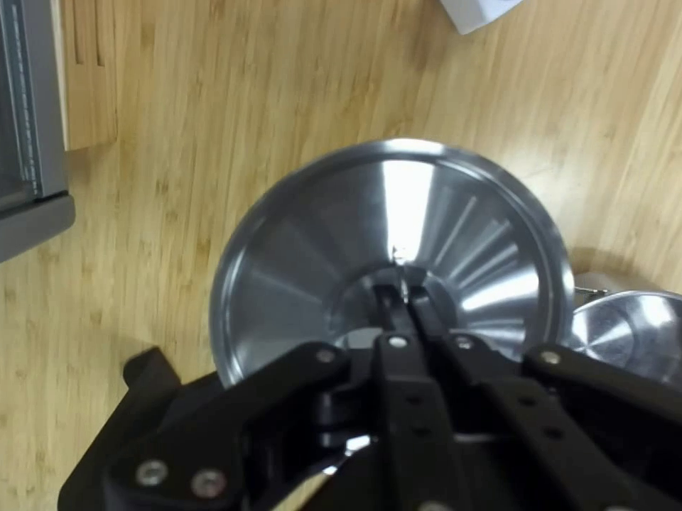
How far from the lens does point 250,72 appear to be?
1.014 ft

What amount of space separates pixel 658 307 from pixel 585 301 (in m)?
0.040

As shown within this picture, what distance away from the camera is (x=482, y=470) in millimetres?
89

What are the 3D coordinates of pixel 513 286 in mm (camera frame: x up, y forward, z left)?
(-10, 171, -55)

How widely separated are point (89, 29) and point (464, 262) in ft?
0.864

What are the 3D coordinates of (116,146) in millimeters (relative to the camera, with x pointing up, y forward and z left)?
(70, 325, 143)

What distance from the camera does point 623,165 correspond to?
0.321m

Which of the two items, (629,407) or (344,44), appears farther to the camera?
(344,44)

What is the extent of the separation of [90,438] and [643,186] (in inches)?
16.72

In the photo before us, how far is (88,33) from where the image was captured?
0.296m

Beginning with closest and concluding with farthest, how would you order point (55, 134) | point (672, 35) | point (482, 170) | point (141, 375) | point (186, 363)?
point (482, 170) → point (55, 134) → point (672, 35) → point (141, 375) → point (186, 363)

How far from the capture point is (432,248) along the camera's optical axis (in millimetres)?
164

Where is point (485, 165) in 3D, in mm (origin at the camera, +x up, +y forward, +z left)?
(28, 164, -44)

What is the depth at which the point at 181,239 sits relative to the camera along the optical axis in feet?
1.124

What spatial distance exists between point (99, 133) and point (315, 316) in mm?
223

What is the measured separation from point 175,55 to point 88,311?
0.187m

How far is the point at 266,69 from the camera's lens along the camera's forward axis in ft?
1.012

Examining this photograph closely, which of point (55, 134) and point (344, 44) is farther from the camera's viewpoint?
point (344, 44)

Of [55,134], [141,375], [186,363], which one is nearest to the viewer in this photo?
[55,134]

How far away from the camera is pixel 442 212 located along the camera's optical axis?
0.163m

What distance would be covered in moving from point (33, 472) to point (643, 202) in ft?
1.593

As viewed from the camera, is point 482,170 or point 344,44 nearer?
point 482,170

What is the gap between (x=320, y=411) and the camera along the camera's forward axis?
11.9 centimetres
